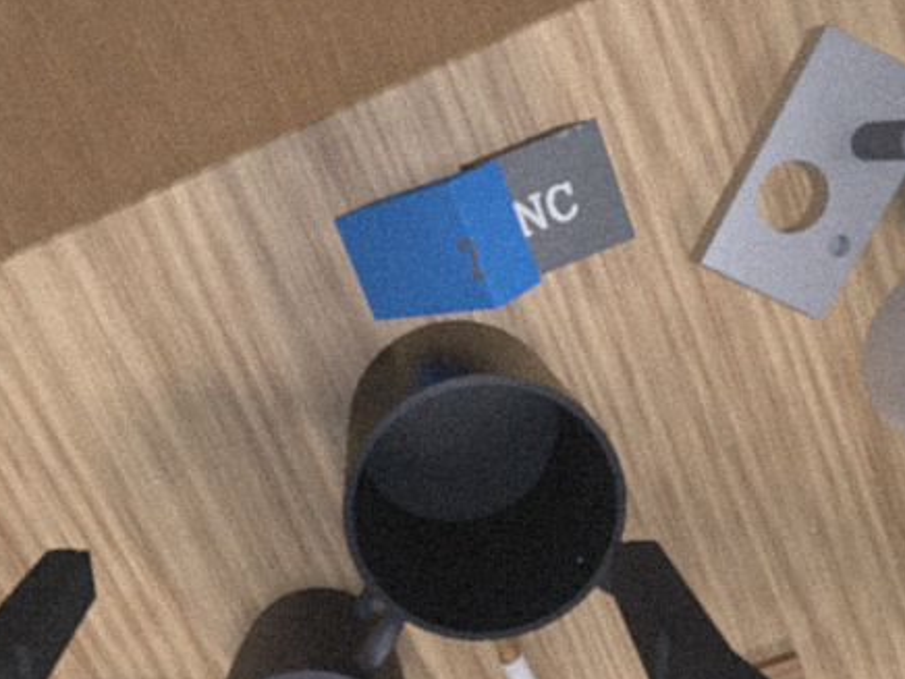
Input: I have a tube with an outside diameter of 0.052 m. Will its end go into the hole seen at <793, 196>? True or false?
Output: false
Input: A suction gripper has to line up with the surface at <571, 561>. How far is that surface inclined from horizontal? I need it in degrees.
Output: 90°
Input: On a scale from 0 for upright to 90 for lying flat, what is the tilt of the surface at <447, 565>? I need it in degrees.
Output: 0°
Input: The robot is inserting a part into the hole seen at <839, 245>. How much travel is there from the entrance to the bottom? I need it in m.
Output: 0.007 m
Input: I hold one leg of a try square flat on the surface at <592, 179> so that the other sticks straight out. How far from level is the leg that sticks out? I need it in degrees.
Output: 90°
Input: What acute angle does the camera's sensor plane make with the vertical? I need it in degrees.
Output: 76°
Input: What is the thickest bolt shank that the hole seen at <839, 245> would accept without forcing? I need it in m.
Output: 0.009 m
